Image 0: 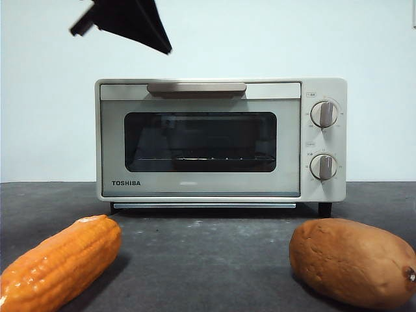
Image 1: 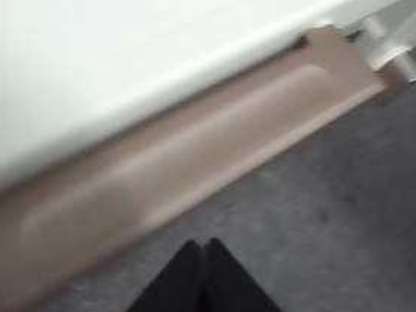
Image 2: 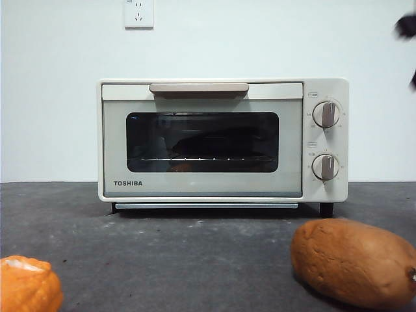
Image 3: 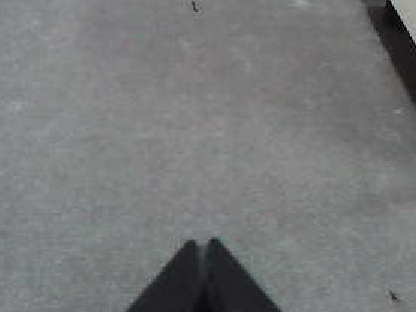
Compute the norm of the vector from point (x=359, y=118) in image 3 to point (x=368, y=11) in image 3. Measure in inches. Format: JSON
{"answer_in": 5.5}

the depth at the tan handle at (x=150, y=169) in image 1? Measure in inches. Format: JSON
{"answer_in": 6.8}

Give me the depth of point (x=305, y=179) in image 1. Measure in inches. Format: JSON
{"answer_in": 16.4}

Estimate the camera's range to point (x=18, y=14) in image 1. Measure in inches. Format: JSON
{"answer_in": 6.3}

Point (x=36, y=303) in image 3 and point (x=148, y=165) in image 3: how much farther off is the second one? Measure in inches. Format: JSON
{"answer_in": 2.6}

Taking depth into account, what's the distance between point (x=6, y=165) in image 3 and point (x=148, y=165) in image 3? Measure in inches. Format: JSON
{"answer_in": 2.6}

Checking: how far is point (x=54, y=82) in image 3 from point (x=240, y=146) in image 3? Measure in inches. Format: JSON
{"answer_in": 4.6}

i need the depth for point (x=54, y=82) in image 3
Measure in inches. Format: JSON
{"answer_in": 15.0}

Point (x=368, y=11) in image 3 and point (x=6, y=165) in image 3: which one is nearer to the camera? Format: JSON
{"answer": "point (x=6, y=165) in image 3"}

